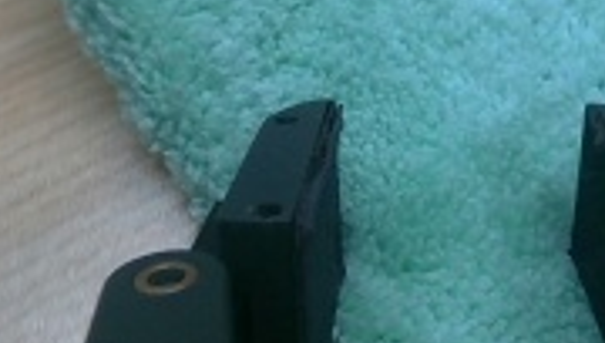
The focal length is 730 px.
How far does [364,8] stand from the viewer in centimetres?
10.7

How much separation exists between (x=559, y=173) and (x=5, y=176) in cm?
8.1

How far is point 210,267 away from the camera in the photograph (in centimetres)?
7.3

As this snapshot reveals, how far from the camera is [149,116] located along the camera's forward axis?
0.347 ft

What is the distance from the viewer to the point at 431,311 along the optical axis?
0.09m

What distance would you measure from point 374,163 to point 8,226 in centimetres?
5.4

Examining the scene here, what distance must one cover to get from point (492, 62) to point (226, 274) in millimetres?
56

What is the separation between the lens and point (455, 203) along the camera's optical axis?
9.8cm

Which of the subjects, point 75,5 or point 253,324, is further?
point 75,5

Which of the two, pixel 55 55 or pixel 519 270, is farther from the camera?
pixel 55 55

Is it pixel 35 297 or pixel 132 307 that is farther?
pixel 35 297

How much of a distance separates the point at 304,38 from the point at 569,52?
0.135ft

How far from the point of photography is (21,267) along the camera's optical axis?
0.11 meters

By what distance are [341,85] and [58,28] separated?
0.162 ft

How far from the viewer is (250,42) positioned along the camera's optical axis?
10.4 centimetres

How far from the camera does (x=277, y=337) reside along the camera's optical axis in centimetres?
7.5

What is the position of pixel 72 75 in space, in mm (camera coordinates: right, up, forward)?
(-35, 15, 121)

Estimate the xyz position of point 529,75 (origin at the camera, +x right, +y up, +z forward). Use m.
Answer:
(0.034, 0.014, 0.106)

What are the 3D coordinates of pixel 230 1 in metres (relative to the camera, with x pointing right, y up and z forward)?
(-0.010, 0.024, 0.105)

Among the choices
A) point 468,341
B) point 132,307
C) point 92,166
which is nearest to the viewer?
point 132,307

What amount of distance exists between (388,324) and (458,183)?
0.02 metres

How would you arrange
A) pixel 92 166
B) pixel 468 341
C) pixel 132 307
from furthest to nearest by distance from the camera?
pixel 92 166 → pixel 468 341 → pixel 132 307

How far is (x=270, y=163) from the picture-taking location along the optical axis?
82mm
